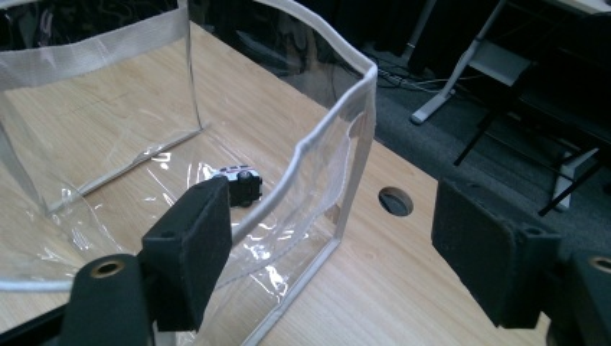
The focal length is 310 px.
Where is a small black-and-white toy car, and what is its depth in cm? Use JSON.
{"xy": [242, 176], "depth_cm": 34.7}
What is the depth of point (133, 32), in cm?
28.5
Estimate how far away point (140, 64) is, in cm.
51.0
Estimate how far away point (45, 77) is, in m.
0.231
